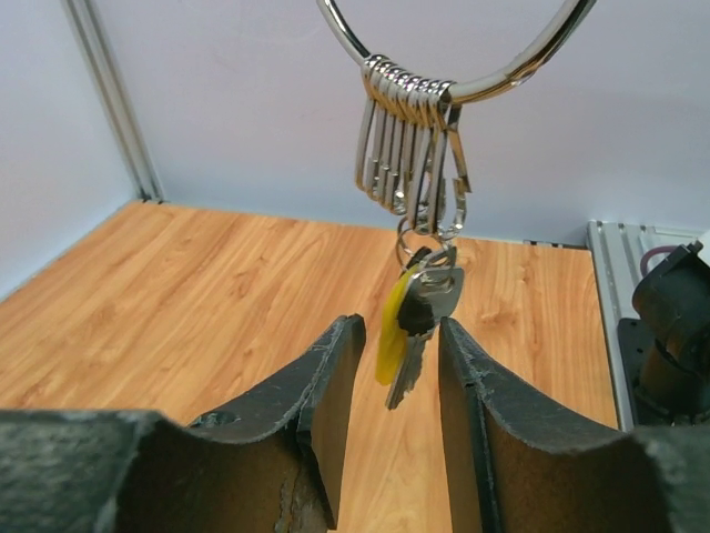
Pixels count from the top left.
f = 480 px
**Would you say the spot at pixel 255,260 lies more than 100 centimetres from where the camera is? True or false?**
False.

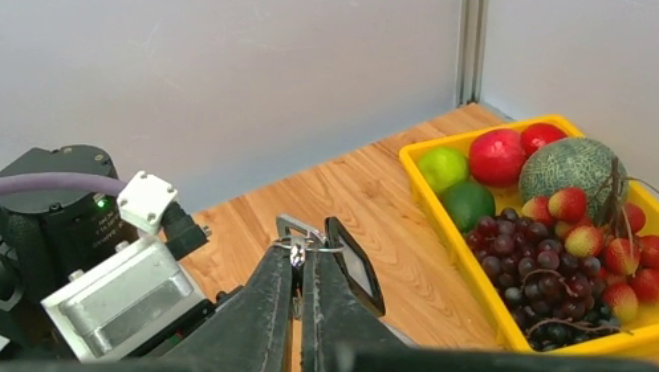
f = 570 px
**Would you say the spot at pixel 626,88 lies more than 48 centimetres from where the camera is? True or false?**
True.

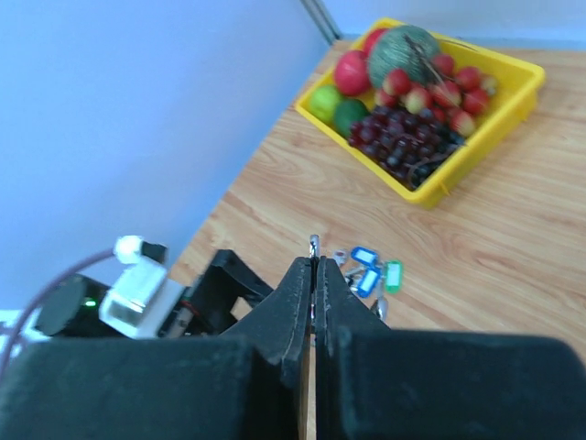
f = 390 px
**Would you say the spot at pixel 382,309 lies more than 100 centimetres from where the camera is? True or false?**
False.

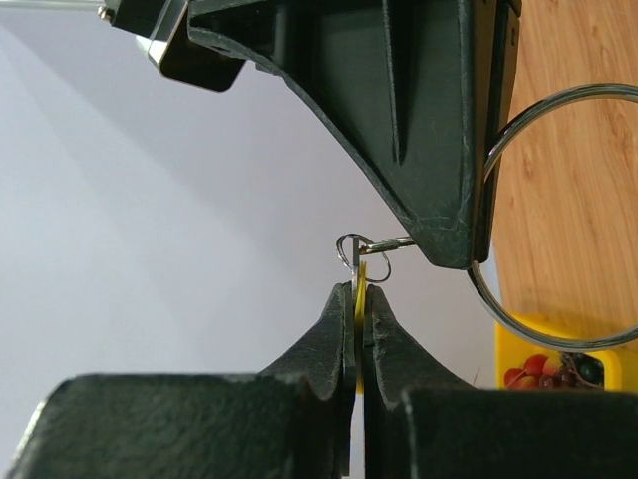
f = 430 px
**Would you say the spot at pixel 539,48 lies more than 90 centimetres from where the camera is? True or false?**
False.

